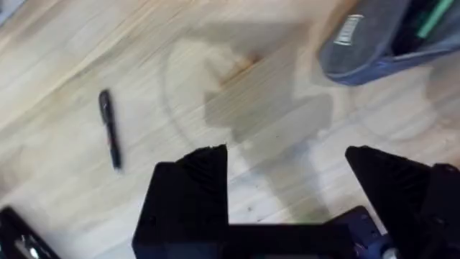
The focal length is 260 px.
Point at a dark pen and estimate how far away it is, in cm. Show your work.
Position in the image: (108, 129)
Endpoints: (102, 90), (119, 170)
Apparent size = sqrt((119 - 102)^2 + (170 - 90)^2) = 82 px
Physical size ≈ 13.0 cm
Depth = focal length * physical size / apparent size = 260 * 13.0 / 82 = 41.2 cm
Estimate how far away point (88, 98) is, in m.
0.409
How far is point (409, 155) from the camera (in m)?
0.409
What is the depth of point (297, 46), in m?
0.376
